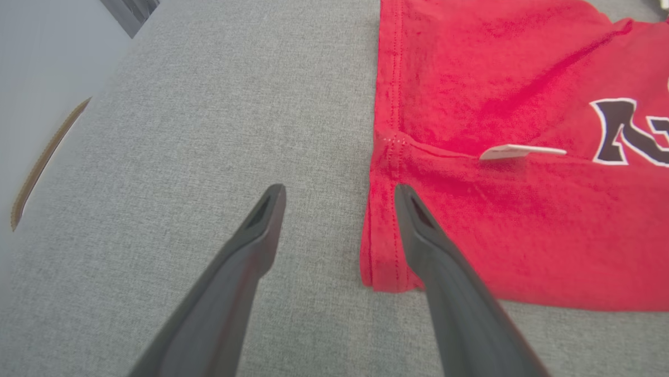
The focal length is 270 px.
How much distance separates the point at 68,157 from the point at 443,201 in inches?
11.28

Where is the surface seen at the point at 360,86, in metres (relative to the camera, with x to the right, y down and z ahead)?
(0.019, -0.076, 0.199)

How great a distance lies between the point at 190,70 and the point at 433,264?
0.244 metres

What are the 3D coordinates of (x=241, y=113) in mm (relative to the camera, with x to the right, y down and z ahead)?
(-69, -56, 200)

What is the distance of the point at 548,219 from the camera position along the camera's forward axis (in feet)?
0.484

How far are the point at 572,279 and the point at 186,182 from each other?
0.231 meters

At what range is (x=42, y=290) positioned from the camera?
6.66 inches

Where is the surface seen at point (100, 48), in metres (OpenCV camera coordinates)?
(-0.503, -0.300, 0.545)

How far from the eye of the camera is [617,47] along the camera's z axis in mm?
180

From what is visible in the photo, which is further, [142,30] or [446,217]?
[142,30]

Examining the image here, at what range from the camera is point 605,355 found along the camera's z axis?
5.29 inches

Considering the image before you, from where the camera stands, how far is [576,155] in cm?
15.9

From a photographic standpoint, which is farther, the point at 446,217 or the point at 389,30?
the point at 389,30

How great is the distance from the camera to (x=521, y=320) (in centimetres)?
14.2

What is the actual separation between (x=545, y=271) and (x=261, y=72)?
22.7 cm

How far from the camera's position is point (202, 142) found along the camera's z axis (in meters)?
0.193

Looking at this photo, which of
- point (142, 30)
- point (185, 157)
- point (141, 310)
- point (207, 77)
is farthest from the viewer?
point (142, 30)

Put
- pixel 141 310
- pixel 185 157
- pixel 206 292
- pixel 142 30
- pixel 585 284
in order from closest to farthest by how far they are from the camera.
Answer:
pixel 206 292, pixel 585 284, pixel 141 310, pixel 185 157, pixel 142 30

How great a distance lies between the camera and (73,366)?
6.02 inches

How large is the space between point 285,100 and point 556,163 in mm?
178

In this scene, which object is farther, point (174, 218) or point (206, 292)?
point (174, 218)

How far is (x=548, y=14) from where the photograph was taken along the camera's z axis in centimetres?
18.5

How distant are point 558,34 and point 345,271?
0.222 metres
